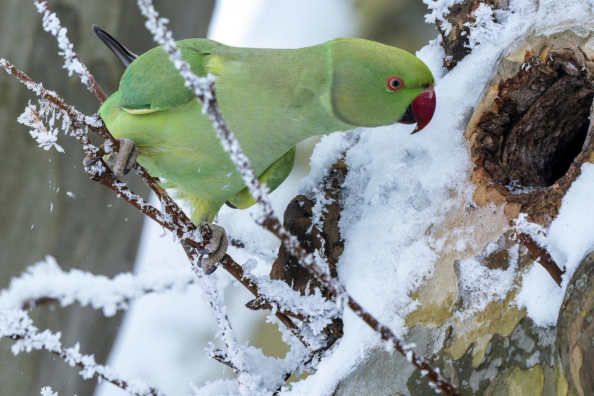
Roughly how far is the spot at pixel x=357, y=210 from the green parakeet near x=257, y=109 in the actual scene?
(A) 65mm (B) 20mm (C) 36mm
(A) 65mm
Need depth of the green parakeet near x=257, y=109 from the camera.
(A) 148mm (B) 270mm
(B) 270mm
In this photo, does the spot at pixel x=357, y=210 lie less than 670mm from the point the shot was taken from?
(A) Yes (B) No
(A) Yes
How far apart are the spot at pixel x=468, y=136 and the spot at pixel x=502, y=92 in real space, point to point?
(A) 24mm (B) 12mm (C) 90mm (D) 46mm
(A) 24mm
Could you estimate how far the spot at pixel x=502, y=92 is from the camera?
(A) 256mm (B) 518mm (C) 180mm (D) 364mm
(A) 256mm
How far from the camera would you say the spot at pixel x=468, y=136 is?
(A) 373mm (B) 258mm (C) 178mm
(B) 258mm
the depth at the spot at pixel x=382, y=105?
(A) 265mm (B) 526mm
(A) 265mm
